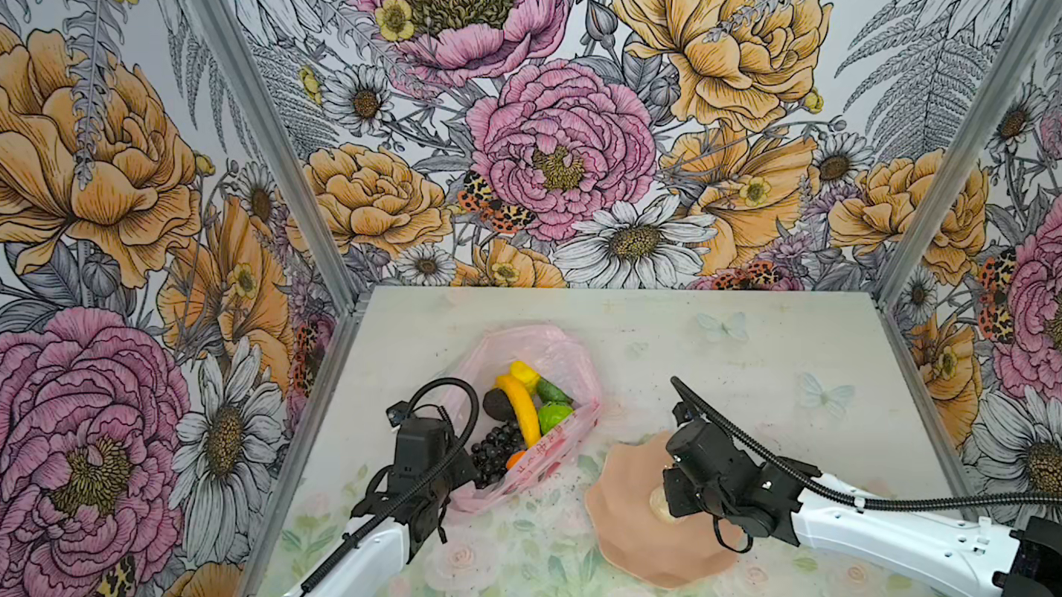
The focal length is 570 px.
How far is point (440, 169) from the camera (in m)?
1.039
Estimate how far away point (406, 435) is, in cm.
67.8
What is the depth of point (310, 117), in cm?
96.6
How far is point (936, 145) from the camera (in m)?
1.019
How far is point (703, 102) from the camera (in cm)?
95.4
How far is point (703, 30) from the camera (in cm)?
86.9
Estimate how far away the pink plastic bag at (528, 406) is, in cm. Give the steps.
Actual size ≈ 29.4 cm
Opposite edges: (521, 489), (536, 324)
Size in pixels = √((536 - 521)² + (489 - 324)²) = 166 px
Distance from the camera = focal length · actual size / size in pixels = 570 · 29.4 / 166 = 101.0 cm
